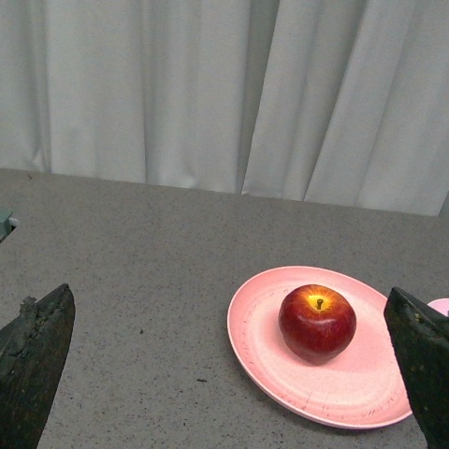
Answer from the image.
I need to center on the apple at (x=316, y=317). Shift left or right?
Right.
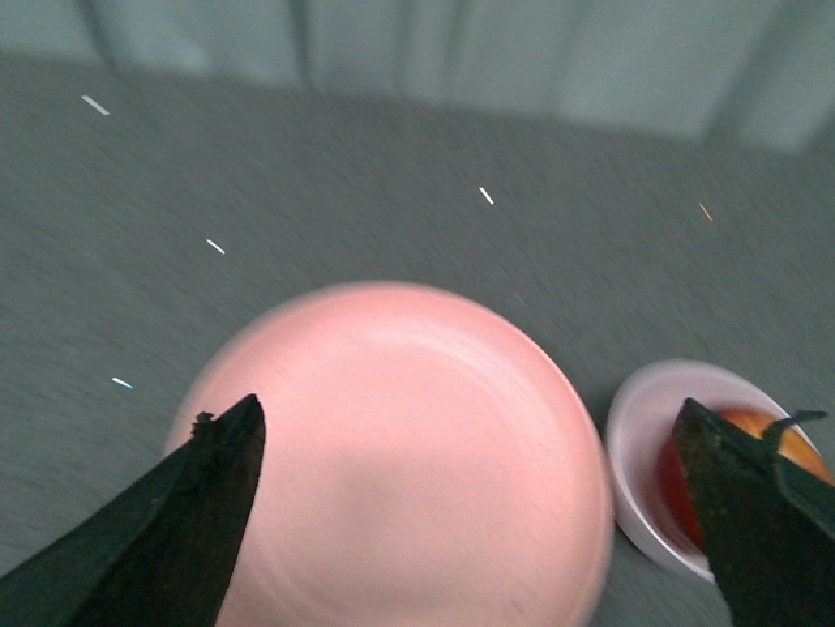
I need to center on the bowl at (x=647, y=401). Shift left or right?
Right.
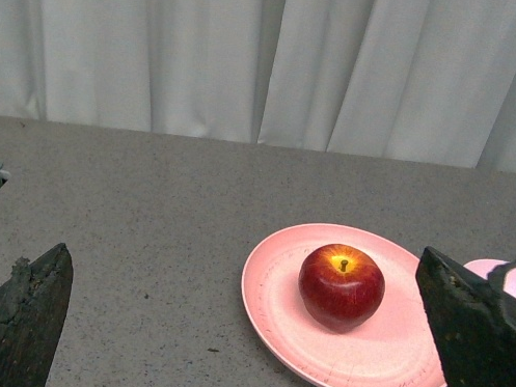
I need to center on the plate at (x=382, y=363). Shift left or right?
Right.
